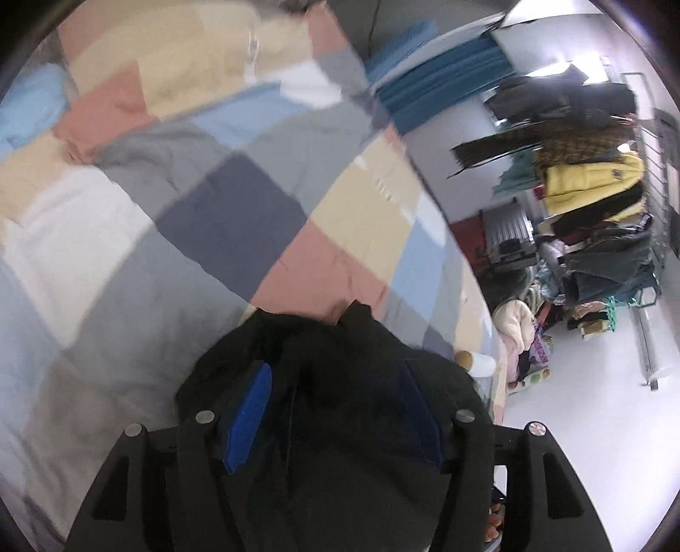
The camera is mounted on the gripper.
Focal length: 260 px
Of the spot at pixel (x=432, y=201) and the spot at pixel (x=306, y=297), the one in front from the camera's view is the spot at pixel (x=306, y=297).
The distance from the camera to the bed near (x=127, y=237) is 21.1cm.
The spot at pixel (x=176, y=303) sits 24.7cm from the camera.
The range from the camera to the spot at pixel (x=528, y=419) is 149.8cm.
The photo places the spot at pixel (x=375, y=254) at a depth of 52.9cm.
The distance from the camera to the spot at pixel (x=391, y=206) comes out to 60.3cm.
